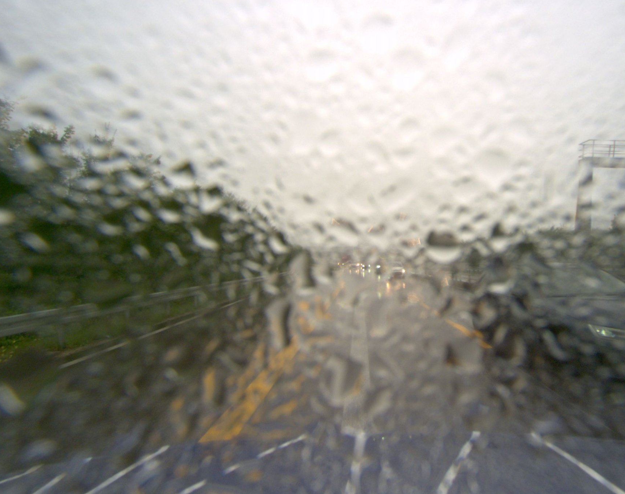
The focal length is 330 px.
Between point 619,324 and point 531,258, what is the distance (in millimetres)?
74496

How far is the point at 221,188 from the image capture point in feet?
94.2

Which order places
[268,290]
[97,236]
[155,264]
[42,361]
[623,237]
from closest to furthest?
[42,361] → [97,236] → [155,264] → [268,290] → [623,237]

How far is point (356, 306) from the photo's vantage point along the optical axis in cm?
1208

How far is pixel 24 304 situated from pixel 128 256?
473 cm

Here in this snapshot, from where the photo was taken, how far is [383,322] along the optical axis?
338 inches

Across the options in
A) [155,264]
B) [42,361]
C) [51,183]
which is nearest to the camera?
[42,361]

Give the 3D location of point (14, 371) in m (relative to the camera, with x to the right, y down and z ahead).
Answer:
(-4.81, 2.07, 6.24)

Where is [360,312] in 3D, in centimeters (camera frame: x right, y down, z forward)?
(164, 216, 1064)

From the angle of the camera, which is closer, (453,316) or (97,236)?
(453,316)

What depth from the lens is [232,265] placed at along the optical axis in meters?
28.8

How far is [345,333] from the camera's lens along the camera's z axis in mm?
7631

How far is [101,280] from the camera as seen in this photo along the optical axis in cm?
1373

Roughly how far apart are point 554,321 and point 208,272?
2170cm

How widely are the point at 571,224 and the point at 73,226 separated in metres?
71.9

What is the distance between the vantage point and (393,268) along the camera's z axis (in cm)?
3022

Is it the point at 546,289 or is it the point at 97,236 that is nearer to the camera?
the point at 546,289

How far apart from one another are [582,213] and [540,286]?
1772 cm

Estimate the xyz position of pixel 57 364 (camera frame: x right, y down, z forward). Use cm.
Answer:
(-450, 215, 672)

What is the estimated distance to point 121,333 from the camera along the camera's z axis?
29.2ft

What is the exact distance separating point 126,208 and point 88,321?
996 centimetres

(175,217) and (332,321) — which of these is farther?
(175,217)

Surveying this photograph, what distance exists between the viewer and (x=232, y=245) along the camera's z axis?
95.6ft
